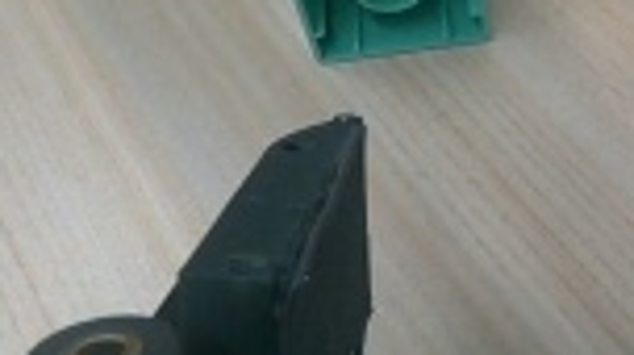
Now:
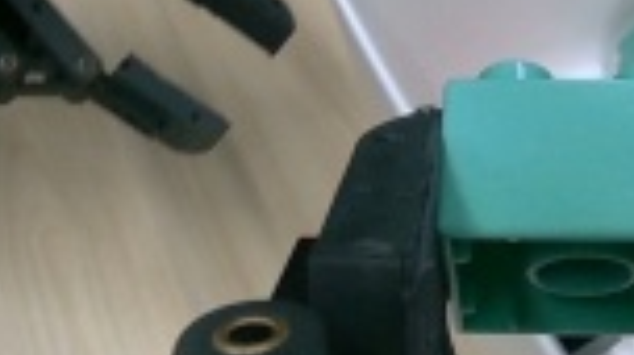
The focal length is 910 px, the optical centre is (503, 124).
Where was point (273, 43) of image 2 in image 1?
out of view
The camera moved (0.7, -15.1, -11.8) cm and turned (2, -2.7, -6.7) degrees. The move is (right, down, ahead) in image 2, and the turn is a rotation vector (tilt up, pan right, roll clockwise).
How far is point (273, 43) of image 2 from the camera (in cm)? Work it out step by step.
Same point in image 1: out of view, so can't triangulate
Depth ~ 33.8 cm
